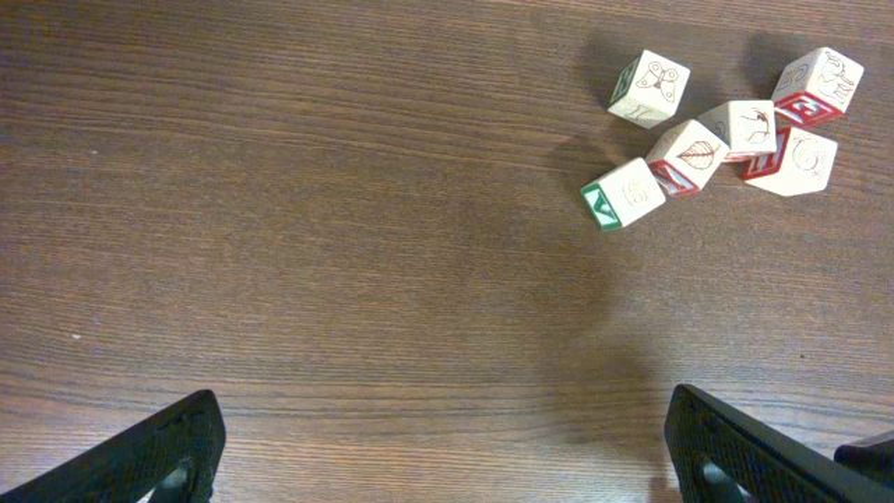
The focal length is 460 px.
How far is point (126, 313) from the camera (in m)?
0.26
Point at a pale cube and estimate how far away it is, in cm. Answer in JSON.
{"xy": [789, 172], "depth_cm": 26.4}
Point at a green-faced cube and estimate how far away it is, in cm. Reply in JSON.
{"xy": [625, 194], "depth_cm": 25.6}
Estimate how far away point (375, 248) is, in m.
0.27
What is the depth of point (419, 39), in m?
0.28
